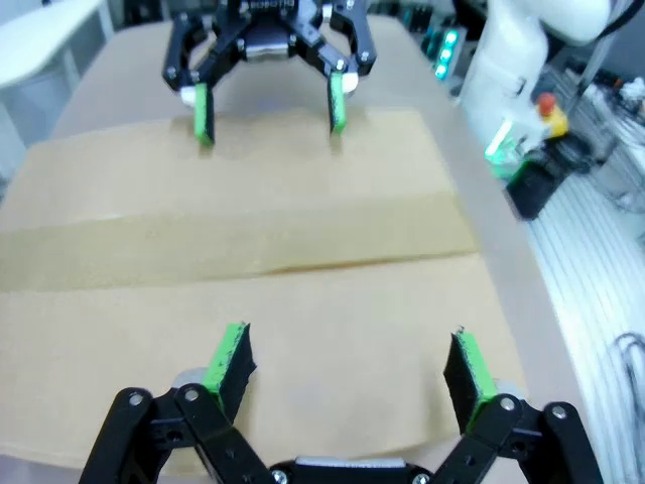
Question: distance from camera to pixel column 467, row 32?
[A] 1.743 m
[B] 2.463 m
Answer: [A] 1.743 m

Question: Would pixel column 561, row 421 be farther from the viewpoint than pixel column 40, row 363?
[A] Yes
[B] No
Answer: [B] No

Question: Estimate the camera's range to pixel column 53, row 224.
[A] 0.903 m
[B] 0.430 m
[C] 0.205 m
Answer: [C] 0.205 m

Question: How much is the distance from pixel column 428, row 18 to pixel column 106, row 433?
[A] 3.515 m
[B] 7.066 m
[C] 1.749 m
[D] 14.202 m
Answer: [C] 1.749 m

Question: Which is nearer to the camera, would you say: pixel column 106, row 433 or pixel column 428, row 18?
[A] pixel column 428, row 18
[B] pixel column 106, row 433
Answer: [B] pixel column 106, row 433

Question: Depth estimate for pixel column 119, row 103, please.
[A] 0.230 m
[B] 0.443 m
Answer: [B] 0.443 m

